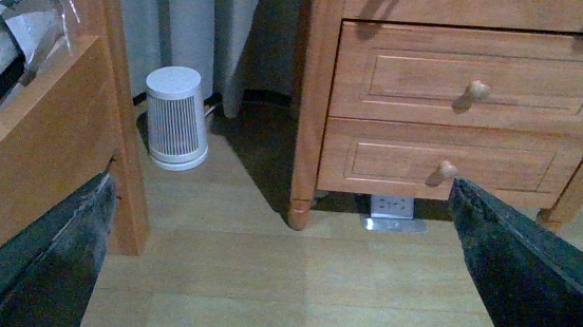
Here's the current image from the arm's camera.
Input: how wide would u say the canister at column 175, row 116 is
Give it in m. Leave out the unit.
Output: 0.115
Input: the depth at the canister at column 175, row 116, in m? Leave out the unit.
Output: 0.843
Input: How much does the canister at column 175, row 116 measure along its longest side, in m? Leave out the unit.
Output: 0.221
